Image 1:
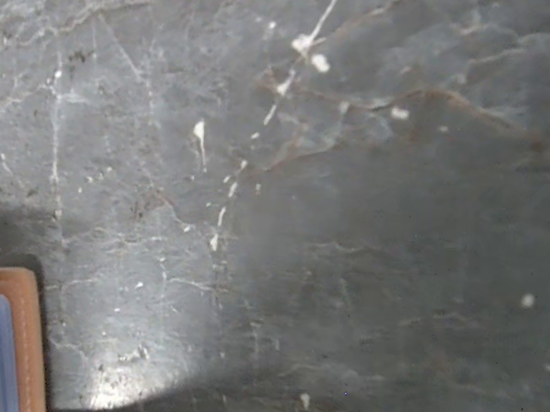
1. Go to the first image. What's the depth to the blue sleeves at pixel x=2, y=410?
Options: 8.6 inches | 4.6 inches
4.6 inches
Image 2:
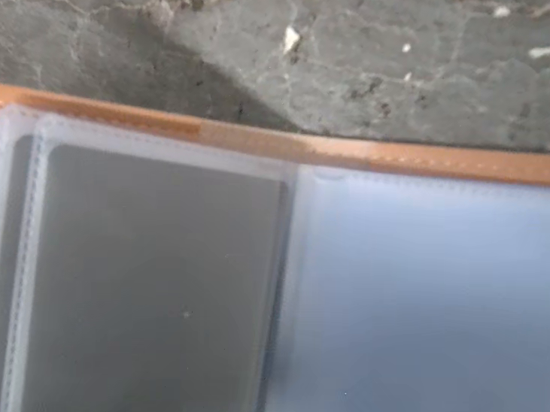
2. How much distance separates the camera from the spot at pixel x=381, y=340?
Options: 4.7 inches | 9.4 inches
4.7 inches
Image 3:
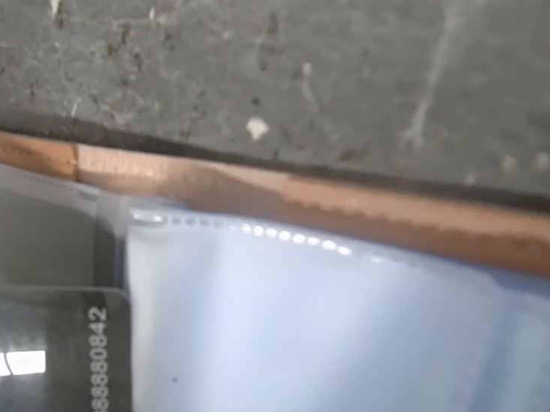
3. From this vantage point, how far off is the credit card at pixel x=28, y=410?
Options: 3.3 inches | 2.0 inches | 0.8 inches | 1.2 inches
3.3 inches
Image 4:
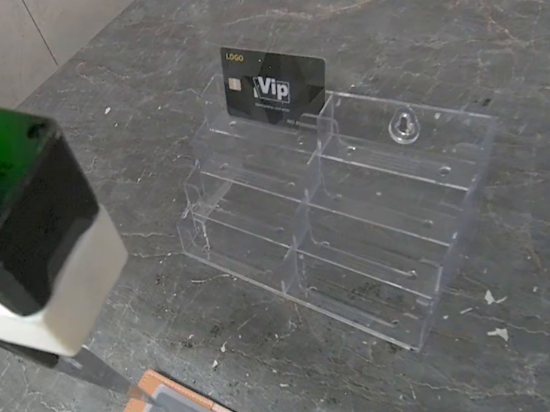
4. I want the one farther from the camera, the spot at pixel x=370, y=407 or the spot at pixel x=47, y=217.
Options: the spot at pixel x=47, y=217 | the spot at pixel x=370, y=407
the spot at pixel x=370, y=407
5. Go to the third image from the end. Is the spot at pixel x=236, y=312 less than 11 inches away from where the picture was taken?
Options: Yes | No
Yes
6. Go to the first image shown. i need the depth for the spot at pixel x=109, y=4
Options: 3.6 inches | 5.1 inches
5.1 inches
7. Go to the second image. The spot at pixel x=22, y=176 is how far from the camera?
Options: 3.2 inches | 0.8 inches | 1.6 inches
3.2 inches
